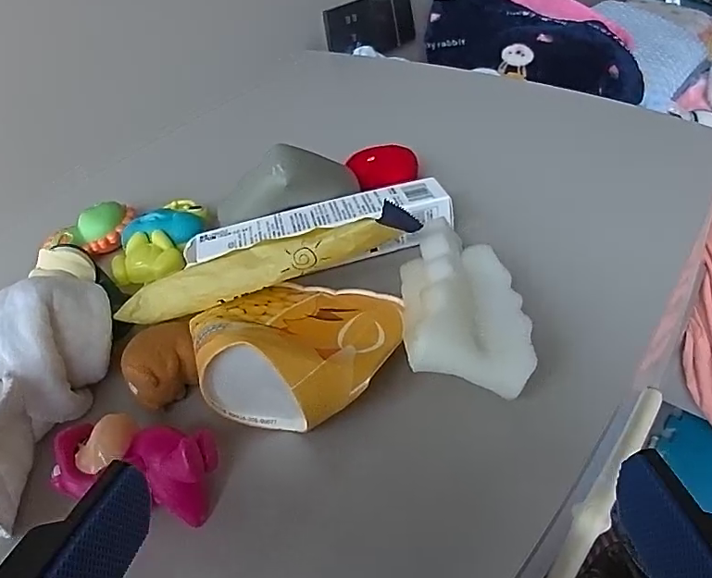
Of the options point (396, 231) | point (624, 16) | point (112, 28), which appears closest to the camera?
point (396, 231)

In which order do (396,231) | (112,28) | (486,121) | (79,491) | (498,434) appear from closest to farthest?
1. (79,491)
2. (498,434)
3. (396,231)
4. (486,121)
5. (112,28)

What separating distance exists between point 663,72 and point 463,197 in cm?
74.3

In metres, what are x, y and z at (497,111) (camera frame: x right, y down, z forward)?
(0.116, -0.147, 0.445)

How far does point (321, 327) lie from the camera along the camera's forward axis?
0.776ft

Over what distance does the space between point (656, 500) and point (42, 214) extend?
1.570 ft

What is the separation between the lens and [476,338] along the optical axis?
21.7cm

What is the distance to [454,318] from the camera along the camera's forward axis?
0.21 meters

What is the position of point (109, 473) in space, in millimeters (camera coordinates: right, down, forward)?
(-47, 35, 97)

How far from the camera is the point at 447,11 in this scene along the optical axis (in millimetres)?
714

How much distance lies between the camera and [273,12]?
60.6cm

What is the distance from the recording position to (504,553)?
0.585 feet

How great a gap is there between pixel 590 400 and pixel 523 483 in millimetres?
50

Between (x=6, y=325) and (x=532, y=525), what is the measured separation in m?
0.23

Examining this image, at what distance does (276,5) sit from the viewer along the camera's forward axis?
60.4 cm

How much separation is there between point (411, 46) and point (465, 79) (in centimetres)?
32.6

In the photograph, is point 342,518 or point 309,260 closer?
point 342,518

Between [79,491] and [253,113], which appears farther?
[253,113]

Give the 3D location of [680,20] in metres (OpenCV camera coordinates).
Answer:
(0.893, -0.757, 1.267)

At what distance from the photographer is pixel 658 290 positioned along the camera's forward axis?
0.866 feet

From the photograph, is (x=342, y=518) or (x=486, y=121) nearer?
(x=342, y=518)

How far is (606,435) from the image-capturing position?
0.688ft

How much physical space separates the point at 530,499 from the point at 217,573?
4.66 inches
